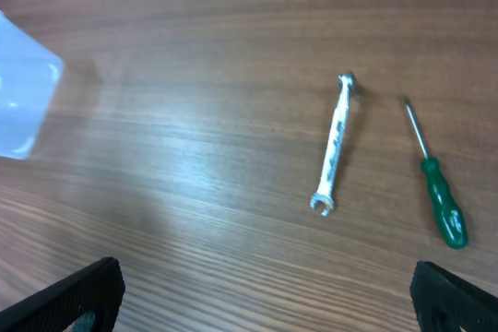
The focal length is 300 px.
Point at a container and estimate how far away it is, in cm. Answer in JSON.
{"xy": [17, 68], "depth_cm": 38.7}
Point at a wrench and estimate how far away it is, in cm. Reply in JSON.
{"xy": [321, 197], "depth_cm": 27.0}
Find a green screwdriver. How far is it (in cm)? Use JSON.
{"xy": [448, 215], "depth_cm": 22.7}
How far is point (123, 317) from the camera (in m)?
0.31
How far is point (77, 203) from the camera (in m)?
0.37
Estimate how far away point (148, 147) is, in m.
0.36
